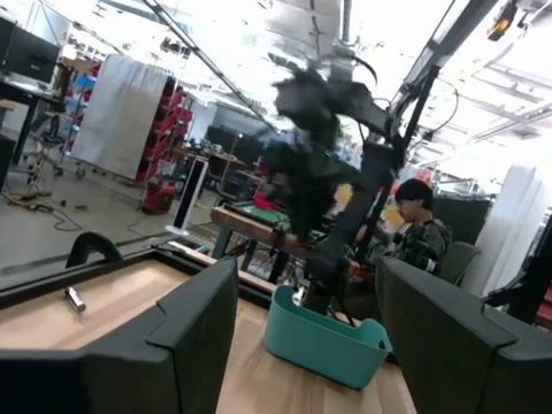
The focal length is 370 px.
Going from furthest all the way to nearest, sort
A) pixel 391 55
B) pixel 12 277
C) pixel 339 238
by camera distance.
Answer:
1. pixel 391 55
2. pixel 12 277
3. pixel 339 238

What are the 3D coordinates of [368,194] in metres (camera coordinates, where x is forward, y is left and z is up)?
(0.767, -0.191, 0.025)

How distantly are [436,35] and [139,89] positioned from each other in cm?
353.6

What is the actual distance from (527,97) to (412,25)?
1629mm

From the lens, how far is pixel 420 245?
173.0 centimetres

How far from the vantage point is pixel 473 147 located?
4818mm

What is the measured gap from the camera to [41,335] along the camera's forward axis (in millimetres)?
426

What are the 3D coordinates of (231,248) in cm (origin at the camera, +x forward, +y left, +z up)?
(236.3, 27.8, -26.6)

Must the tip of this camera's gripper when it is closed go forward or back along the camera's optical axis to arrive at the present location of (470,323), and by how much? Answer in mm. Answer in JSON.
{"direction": "back", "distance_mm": 43}

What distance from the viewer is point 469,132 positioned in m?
4.815

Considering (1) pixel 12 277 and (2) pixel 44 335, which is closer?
(2) pixel 44 335

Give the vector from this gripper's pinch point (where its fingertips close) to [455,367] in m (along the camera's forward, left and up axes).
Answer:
(-0.041, -0.023, -0.010)

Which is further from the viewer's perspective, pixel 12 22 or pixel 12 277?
pixel 12 22

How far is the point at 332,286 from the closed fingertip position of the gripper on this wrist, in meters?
0.658

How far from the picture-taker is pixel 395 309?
93 mm

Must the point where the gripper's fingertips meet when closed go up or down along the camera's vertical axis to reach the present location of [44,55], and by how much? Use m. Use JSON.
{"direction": "up", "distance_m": 1.512}

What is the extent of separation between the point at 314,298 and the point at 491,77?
4476 mm

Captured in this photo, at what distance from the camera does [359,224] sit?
2.503ft

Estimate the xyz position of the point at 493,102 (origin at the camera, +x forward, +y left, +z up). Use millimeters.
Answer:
(4474, -2644, 1261)

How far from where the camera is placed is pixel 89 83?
470.5cm

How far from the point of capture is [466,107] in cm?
465.2

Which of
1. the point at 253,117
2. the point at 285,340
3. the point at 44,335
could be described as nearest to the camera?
the point at 44,335

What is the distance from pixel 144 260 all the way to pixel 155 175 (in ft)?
14.752

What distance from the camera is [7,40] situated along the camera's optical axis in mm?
3419

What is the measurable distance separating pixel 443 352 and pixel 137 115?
5109 mm

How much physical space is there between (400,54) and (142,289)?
14.729ft

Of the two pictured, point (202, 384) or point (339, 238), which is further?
point (339, 238)
